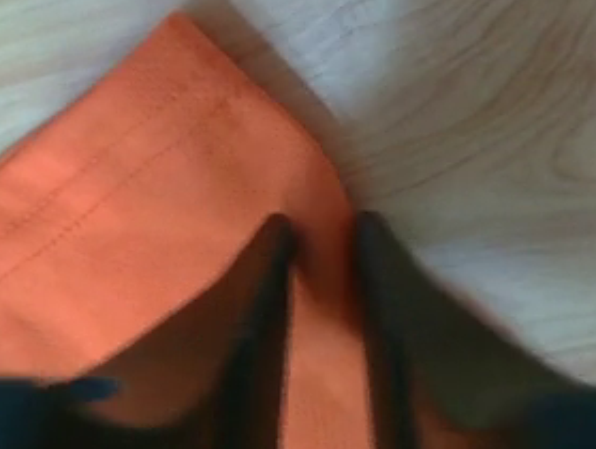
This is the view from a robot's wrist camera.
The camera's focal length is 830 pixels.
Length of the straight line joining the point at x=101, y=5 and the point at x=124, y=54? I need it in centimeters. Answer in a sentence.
It's about 1.0 centimetres.
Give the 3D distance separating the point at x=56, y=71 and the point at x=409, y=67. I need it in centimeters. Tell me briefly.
Around 6.8 centimetres.
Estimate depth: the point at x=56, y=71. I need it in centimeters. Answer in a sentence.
It's 15.5 centimetres away.
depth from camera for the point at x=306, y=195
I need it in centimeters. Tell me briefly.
Around 14.8 centimetres.
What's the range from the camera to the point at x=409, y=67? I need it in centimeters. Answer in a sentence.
That's 13.2 centimetres.
